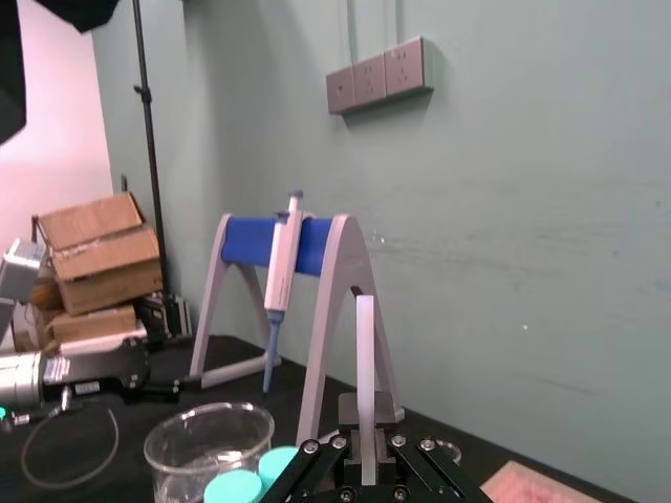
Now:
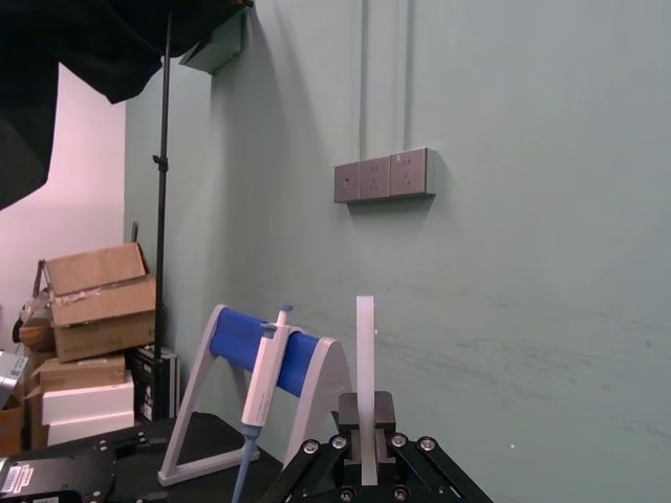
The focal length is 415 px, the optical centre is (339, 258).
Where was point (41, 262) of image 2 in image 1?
[34, 218]
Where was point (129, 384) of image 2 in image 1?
[141, 330]
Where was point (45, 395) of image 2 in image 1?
[61, 347]
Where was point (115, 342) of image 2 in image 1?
[122, 292]
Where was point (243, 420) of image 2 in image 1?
[266, 305]
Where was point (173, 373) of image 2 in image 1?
[183, 315]
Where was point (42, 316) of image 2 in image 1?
[45, 276]
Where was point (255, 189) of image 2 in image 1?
[244, 116]
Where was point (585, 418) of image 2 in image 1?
[595, 287]
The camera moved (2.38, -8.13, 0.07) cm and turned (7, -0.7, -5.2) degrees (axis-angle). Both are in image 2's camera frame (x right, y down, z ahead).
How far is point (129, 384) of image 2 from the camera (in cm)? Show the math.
Same point in image 1: (141, 330)
Lens distortion: small
Corrected for the turn = (141, 330) rotated by (-7, 0.7, 5.2) degrees = (134, 364)
Disparity in y = 364 − 384 = -20 px
Pixels from centre = 364 − 258 = 106 px
Depth = (focal length × move down − pixels from centre × move ahead) / disparity = (415 × (-8.13) − 106 × 0.07) / (-20) = (-3373.95 − 7.42) / (-20) = -3381.37 / (-20) = 169.1 cm
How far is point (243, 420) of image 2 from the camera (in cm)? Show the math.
Same point in image 1: (266, 305)
Lens distortion: small
Corrected for the turn = (266, 305) rotated by (-7, 0.7, 5.2) degrees = (263, 350)
Disparity in y = 350 − 420 = -70 px
Pixels from centre = 350 − 258 = 92 px
Depth = (focal length × move down − pixels from centre × move ahead) / disparity = (415 × (-8.13) − 92 × 0.07) / (-70) = (-3373.95 − 6.44) / (-70) = -3380.39 / (-70) = 48.3 cm
